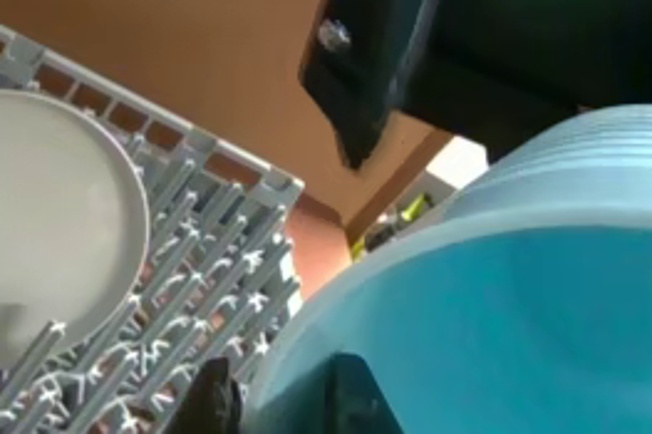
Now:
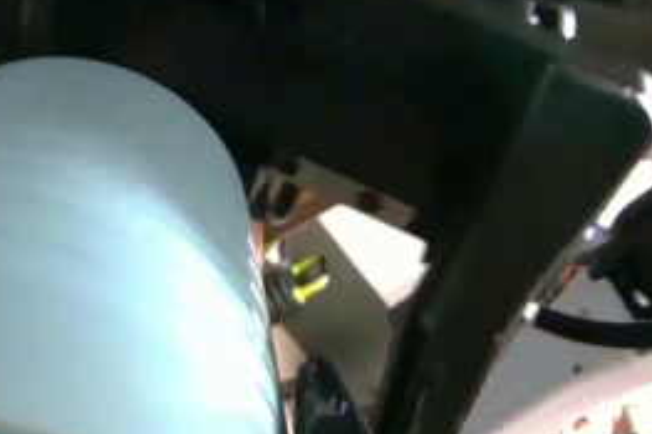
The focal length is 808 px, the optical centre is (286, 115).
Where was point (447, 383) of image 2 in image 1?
moved
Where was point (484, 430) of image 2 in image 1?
out of view
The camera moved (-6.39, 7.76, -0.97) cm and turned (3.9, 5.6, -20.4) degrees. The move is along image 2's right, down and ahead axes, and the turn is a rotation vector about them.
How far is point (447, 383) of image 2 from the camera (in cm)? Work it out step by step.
Same point in image 1: it moved, so can't triangulate
Depth by eye ≈ 11.0 cm
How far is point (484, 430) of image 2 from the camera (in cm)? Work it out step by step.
Same point in image 1: out of view, so can't triangulate
Depth by eye ≈ 47.8 cm
